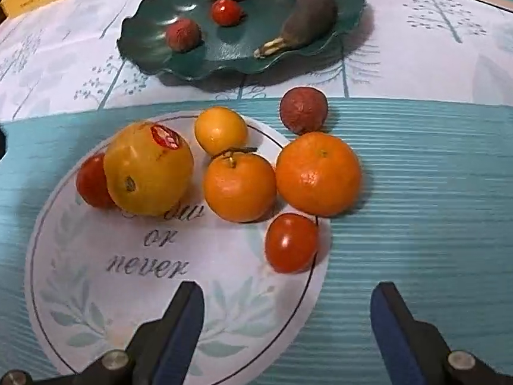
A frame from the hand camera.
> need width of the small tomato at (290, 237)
26 mm.
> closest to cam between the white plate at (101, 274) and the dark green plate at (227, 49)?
The white plate.
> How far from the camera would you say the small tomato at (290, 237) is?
174 mm.
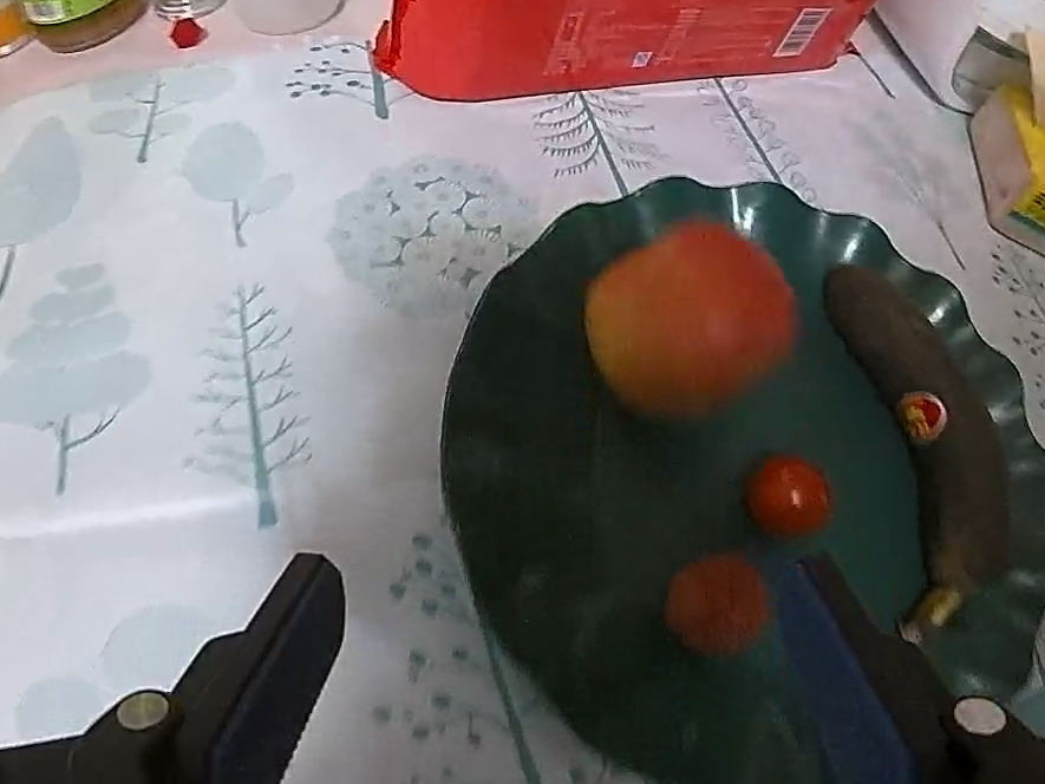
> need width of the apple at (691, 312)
66 mm.
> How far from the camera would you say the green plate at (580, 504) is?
237 mm.
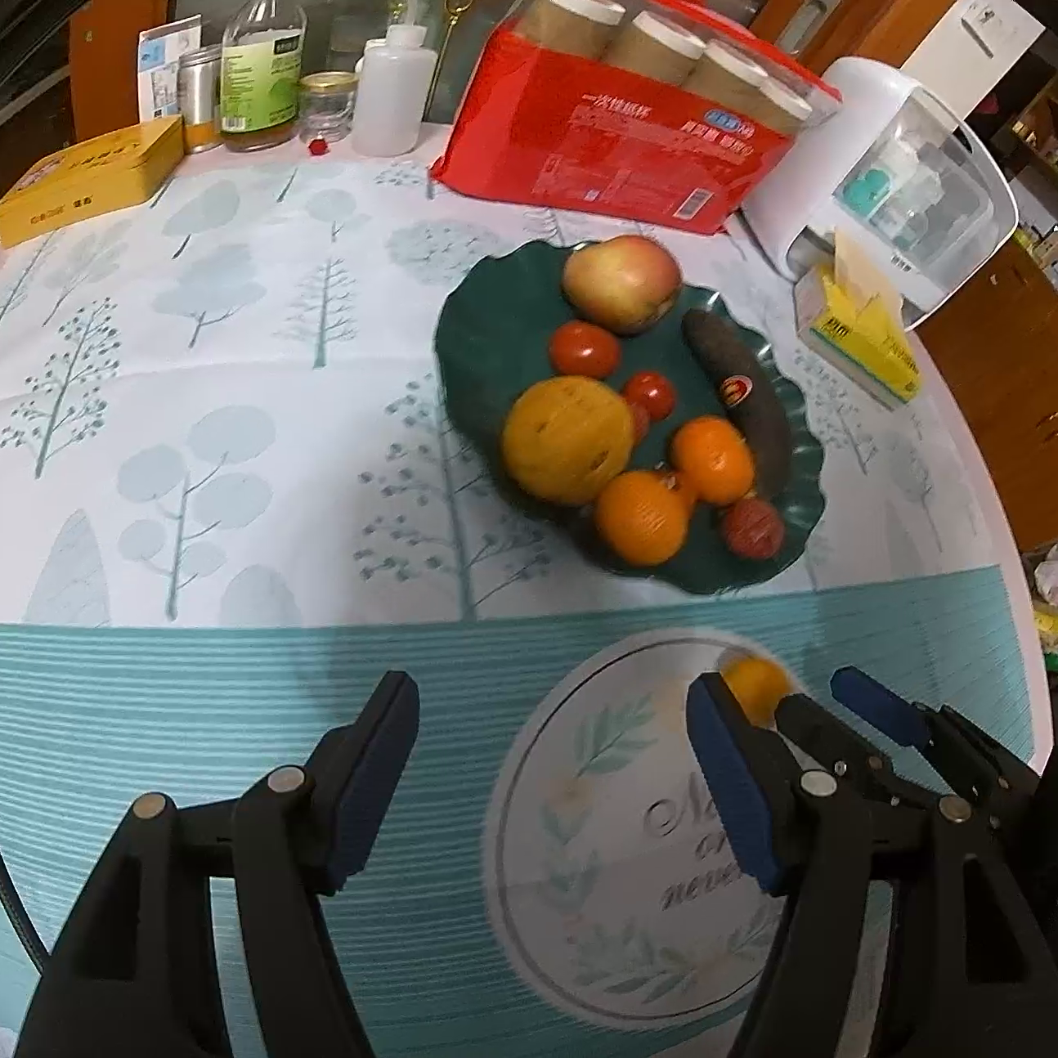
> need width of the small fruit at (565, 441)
54 mm.
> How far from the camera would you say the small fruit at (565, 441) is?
191 mm.
